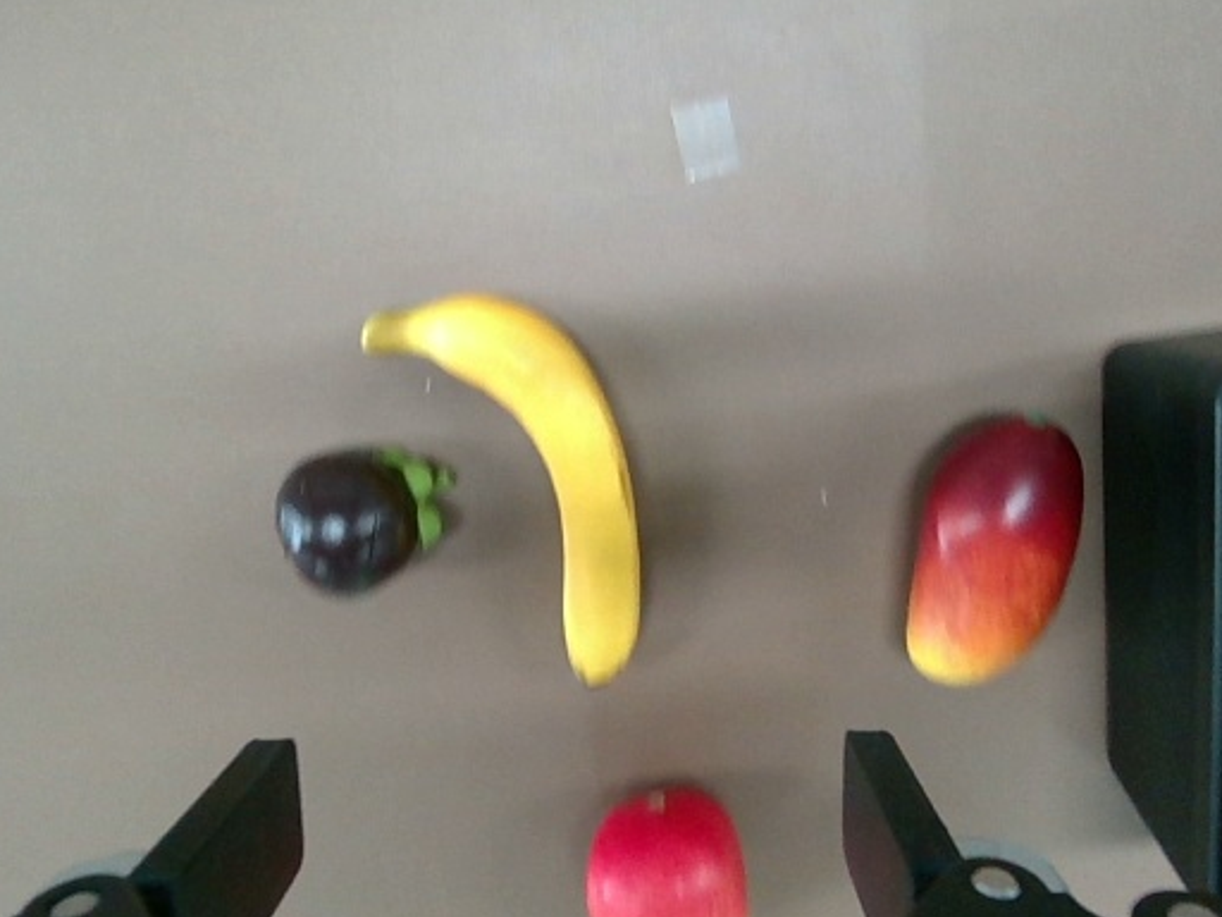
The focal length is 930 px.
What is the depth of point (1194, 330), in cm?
40.4
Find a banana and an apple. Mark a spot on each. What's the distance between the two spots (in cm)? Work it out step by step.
Banana: pixel (480, 337), depth ≈ 37.7 cm
Apple: pixel (667, 903), depth ≈ 40.0 cm
Gap across the image ≈ 25.6 cm
Depth gap = 40.0 − 37.7 = 2.3 cm
Distance = √(gap across the image² + depth gap²) = √(25.6² + 2.3²) = 25.7 cm
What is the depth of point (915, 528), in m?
0.43
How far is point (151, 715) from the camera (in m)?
0.45
